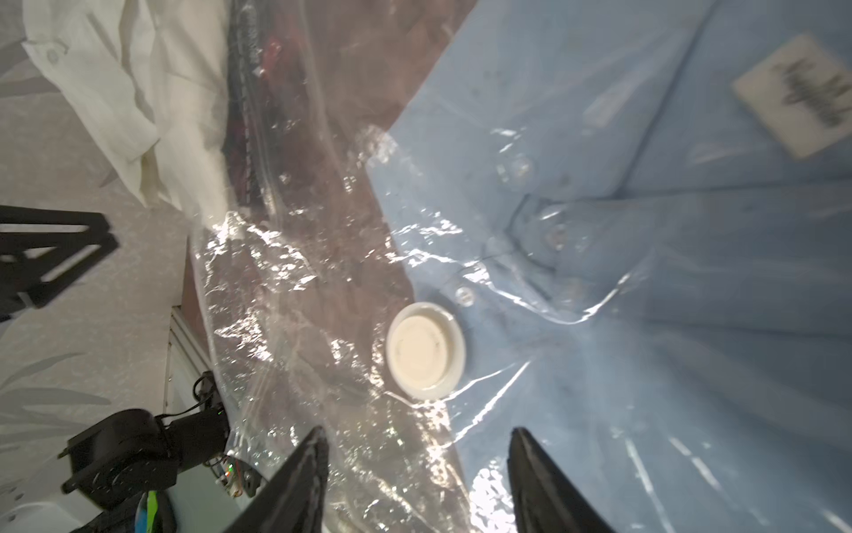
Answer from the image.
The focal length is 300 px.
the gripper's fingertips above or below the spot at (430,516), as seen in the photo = above
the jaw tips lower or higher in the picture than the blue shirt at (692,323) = lower
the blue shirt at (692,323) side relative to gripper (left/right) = right
